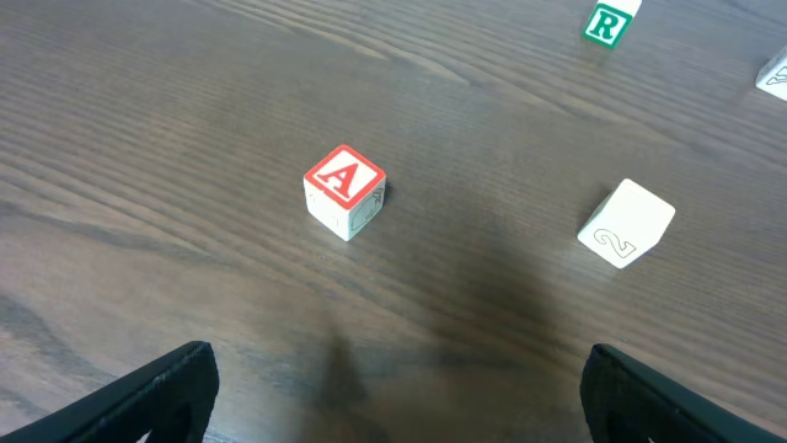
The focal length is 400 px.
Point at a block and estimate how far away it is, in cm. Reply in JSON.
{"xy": [630, 220], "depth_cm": 20.1}
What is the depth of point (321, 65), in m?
0.281
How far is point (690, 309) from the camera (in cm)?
21.2
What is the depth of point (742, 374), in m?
0.197
